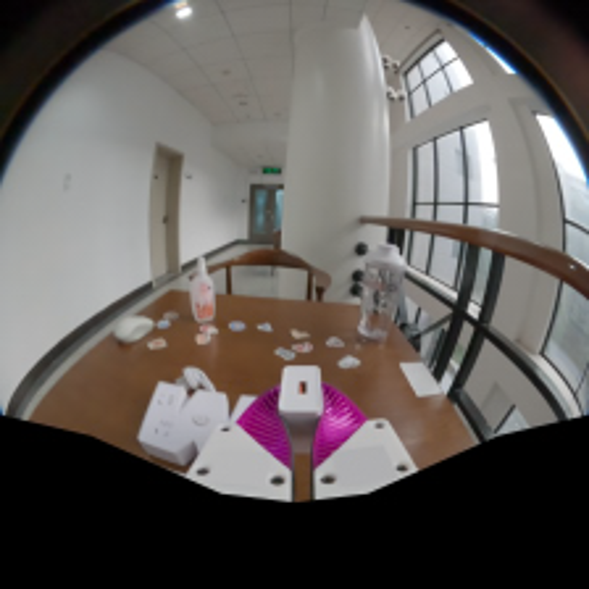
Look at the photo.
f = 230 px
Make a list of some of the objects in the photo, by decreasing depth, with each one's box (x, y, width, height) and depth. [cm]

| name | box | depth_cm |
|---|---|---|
| wooden chair | [208, 250, 123, 52] | 118.4 |
| small sticker | [273, 347, 21, 13] | 42.6 |
| clear plastic water bottle | [358, 245, 47, 97] | 42.6 |
| small sticker | [339, 355, 21, 13] | 41.2 |
| white computer mouse | [113, 316, 42, 28] | 38.1 |
| white paper card | [400, 363, 44, 34] | 34.6 |

